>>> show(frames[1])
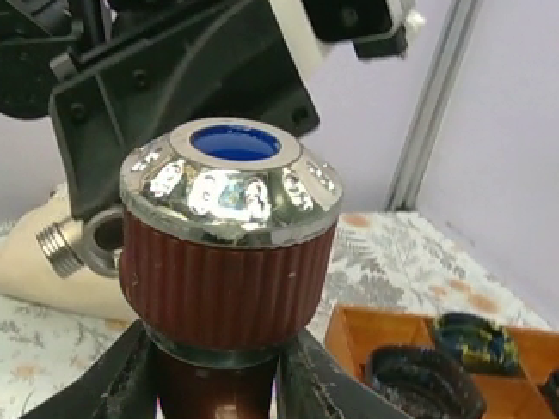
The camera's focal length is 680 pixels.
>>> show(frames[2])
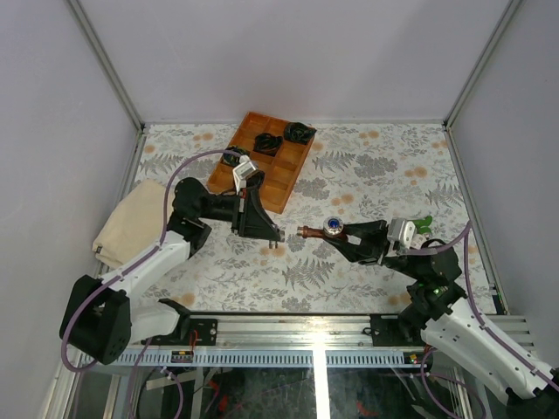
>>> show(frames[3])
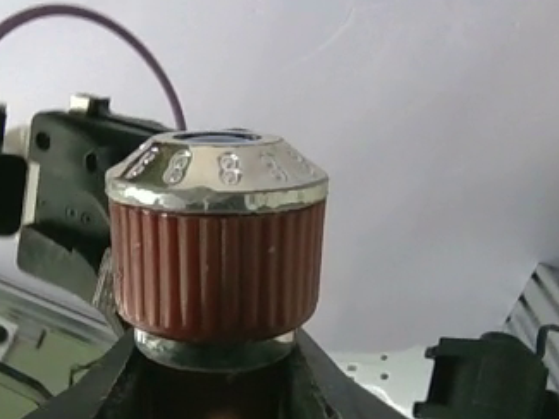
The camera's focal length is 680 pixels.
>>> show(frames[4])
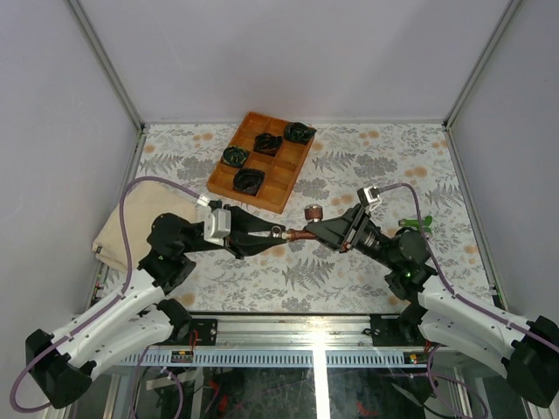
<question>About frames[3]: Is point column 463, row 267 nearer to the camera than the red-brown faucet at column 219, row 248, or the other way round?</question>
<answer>the red-brown faucet at column 219, row 248</answer>
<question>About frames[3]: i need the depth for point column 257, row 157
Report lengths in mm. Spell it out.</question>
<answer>one hundred ten millimetres</answer>
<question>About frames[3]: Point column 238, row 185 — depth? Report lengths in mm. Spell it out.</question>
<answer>one hundred five millimetres</answer>
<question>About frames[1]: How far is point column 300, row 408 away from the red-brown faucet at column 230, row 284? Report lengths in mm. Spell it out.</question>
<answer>twenty-two millimetres</answer>
